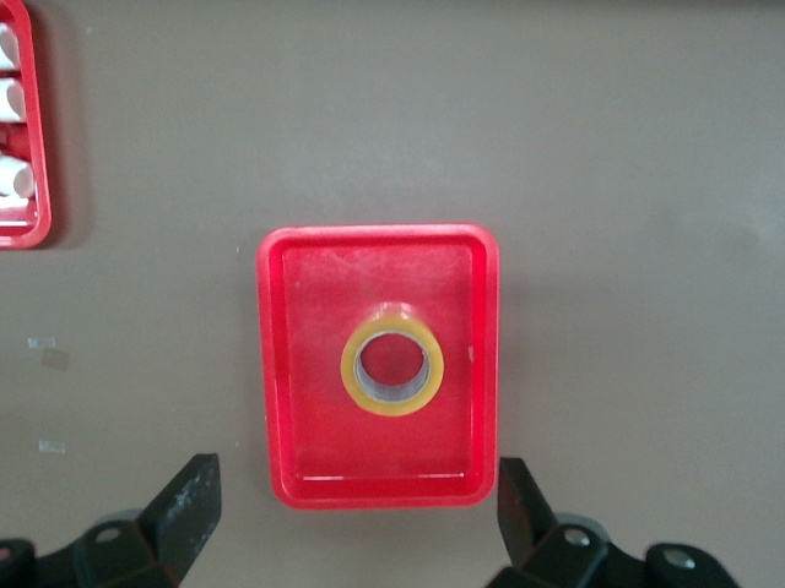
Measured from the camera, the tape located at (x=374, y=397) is 524 millimetres away.
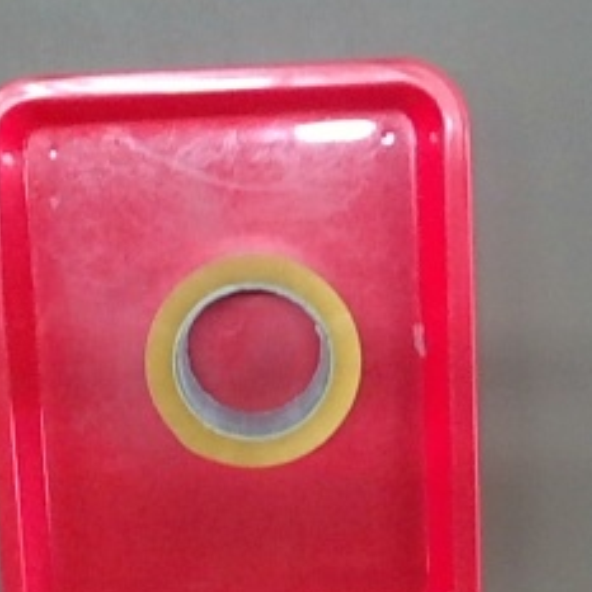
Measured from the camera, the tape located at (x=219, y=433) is 513 millimetres away.
